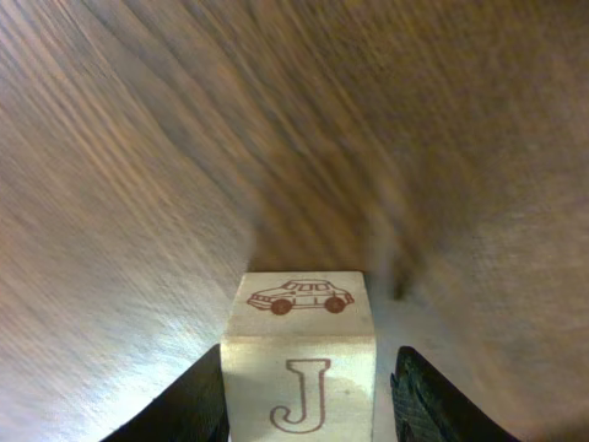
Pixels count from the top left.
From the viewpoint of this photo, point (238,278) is 10.5 cm away.
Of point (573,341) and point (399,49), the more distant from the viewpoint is point (573,341).
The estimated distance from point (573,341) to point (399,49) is 9.5 cm.
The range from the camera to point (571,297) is 10.4 cm.
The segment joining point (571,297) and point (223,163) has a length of 9.9 cm.
